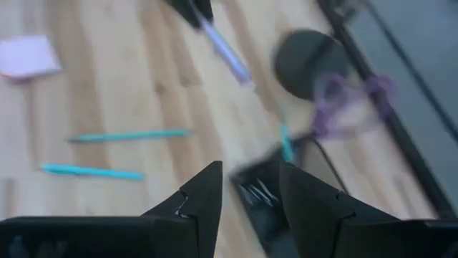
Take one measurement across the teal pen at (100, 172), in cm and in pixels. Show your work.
True size: about 14.1 cm
Opposite edges: (41, 168), (143, 175)
Apparent size = sqrt((143 - 41)^2 + (175 - 168)^2) = 102 px
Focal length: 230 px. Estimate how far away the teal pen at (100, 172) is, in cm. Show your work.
Distance from the camera = focal length * true size / apparent size = 230 * 14.1 / 102 = 31.8 cm
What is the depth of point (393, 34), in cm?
184.7
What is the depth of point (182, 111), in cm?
38.7
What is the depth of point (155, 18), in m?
0.449
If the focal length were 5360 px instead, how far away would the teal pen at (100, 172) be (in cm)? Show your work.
Distance from the camera = focal length * true size / apparent size = 5360 * 14.1 / 102 = 740.9 cm
